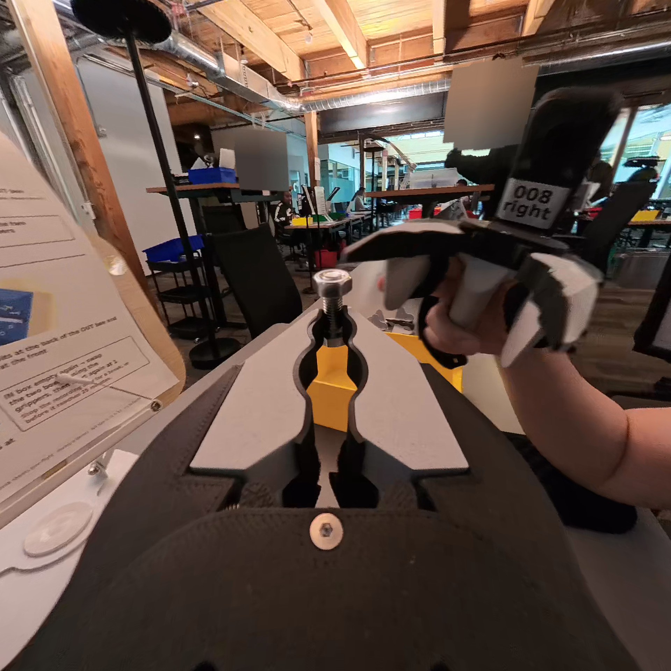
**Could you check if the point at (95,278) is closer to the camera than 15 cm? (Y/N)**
N.

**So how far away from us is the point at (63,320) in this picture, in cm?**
29.2 cm, roughly.

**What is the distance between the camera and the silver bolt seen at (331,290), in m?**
Roughly 0.125 m.

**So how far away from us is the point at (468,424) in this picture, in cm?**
It's roughly 7.4 cm from the lens.

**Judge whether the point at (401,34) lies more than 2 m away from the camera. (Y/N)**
Y.

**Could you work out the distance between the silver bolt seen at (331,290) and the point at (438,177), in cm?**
Roughly 201.7 cm.

